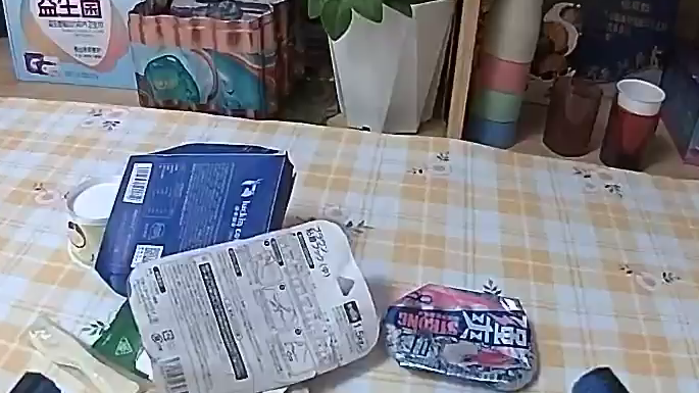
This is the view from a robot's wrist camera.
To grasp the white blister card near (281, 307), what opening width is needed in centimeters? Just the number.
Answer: 10.7
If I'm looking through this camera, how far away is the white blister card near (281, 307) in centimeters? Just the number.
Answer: 44.4
